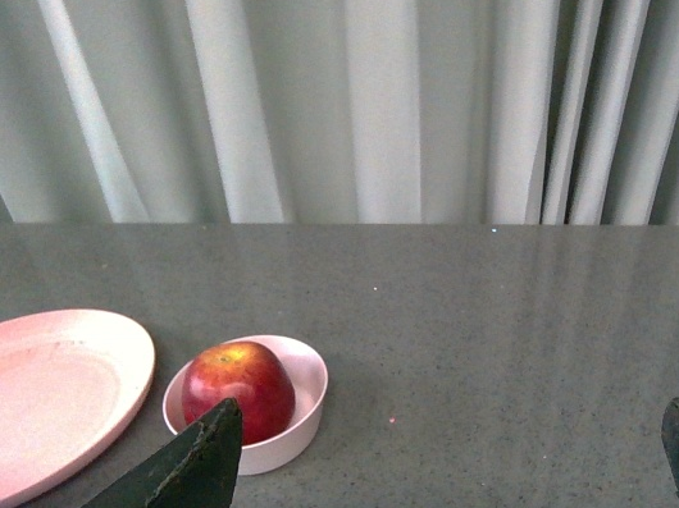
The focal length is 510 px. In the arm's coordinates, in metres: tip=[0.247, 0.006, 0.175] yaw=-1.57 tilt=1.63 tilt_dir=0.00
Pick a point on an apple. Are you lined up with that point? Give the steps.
Apple: at (244, 370)
Going straight down, the gripper lands: below the image
Gap right in the image: about -0.128 m
Gap up in the image: about 0.216 m
Image right, in the arm's axes = (cos(yaw), sin(yaw)) = (cos(-1.57), sin(-1.57)) = (0.001, -1.000)
Image up, in the arm's axes = (-sin(yaw), cos(yaw)) = (1.000, 0.001)
Move = gap right * image right + gap up * image up = -0.128 * (0.001, -1.000) + 0.216 * (1.000, 0.001) = (0.216, 0.128) m
New position = tip + move = (0.247, 0.006) + (0.216, 0.128) = (0.463, 0.134) m
Length of the move = sqrt(0.216^2 + 0.128^2) = 0.251 m
Lined up (within 0.02 m)? 0.251 >= 0.02, so no
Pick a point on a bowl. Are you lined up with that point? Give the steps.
Bowl: at (305, 369)
Going straight down, the gripper lands: below the image
Gap right in the image: about -0.100 m
Gap up in the image: about 0.274 m
Image right, in the arm's axes = (cos(yaw), sin(yaw)) = (cos(-1.57), sin(-1.57)) = (0.001, -1.000)
Image up, in the arm's axes = (-sin(yaw), cos(yaw)) = (1.000, 0.001)
Move = gap right * image right + gap up * image up = -0.100 * (0.001, -1.000) + 0.274 * (1.000, 0.001) = (0.274, 0.100) m
New position = tip + move = (0.247, 0.006) + (0.274, 0.100) = (0.521, 0.106) m
Length of the move = sqrt(0.274^2 + 0.100^2) = 0.292 m
Lined up (within 0.02 m)? 0.292 >= 0.02, so no
